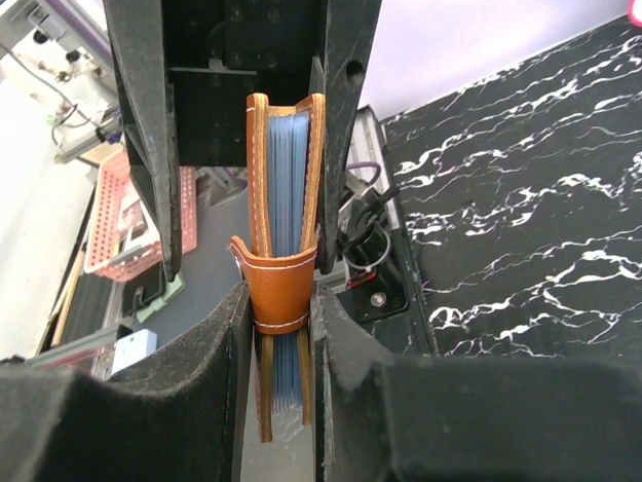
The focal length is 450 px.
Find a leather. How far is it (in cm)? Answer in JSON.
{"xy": [277, 276], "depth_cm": 12.7}
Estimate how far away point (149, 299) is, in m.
0.780
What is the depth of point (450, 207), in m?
0.593
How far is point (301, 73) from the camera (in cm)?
19.9
